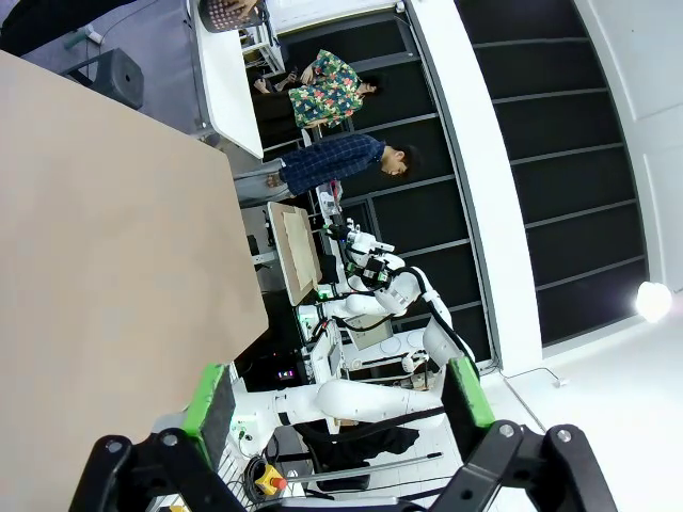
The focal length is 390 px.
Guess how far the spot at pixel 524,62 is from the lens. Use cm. 421.1 cm
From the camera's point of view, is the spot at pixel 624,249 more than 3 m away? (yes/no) Yes
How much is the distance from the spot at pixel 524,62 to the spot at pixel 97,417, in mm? 5466 mm
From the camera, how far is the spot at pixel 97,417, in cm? 41.9 cm
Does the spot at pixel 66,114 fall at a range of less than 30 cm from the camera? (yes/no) No
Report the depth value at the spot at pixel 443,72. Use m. 4.372 m
